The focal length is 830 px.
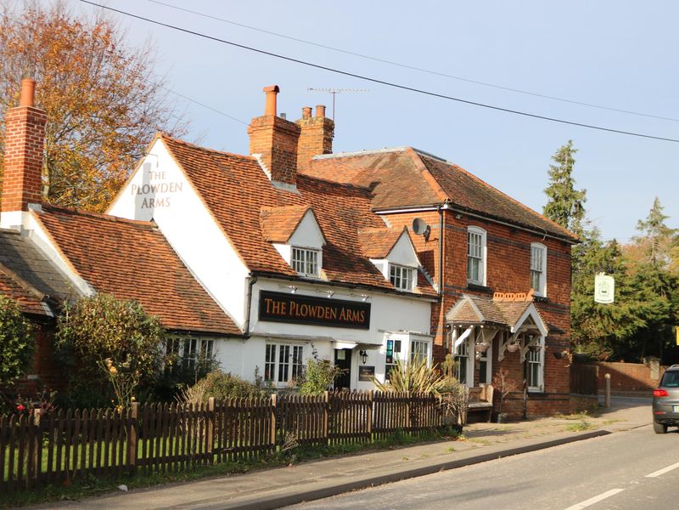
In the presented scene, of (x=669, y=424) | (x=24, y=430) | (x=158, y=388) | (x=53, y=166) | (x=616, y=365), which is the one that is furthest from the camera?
(x=616, y=365)

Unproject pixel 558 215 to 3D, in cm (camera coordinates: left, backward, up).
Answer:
(-1399, -5316, 253)

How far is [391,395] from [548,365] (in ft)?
42.3

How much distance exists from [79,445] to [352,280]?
462 inches

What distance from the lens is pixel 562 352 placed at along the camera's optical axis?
96.3 ft

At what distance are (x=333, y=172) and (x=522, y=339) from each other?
29.0 feet

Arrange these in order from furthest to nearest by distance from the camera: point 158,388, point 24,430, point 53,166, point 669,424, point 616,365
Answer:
point 616,365
point 53,166
point 669,424
point 158,388
point 24,430

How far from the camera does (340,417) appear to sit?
1619 centimetres

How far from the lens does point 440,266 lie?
24.6m

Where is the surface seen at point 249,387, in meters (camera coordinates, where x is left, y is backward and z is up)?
(1.81, -16.62, -2.64)

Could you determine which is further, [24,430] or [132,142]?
[132,142]

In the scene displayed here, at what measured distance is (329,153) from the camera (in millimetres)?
31844

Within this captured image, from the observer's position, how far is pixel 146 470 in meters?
12.1

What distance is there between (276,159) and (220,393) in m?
9.75

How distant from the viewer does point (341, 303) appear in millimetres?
21844

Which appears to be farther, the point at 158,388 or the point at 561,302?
the point at 561,302

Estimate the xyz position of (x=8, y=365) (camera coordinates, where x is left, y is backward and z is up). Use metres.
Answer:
(5.30, -13.32, -1.76)

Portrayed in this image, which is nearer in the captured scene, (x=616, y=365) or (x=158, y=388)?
(x=158, y=388)

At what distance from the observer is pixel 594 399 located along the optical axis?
109 feet

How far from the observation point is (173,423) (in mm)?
12570

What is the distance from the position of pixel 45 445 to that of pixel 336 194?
14415 mm

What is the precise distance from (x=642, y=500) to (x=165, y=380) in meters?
9.70

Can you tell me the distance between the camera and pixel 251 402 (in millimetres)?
14258
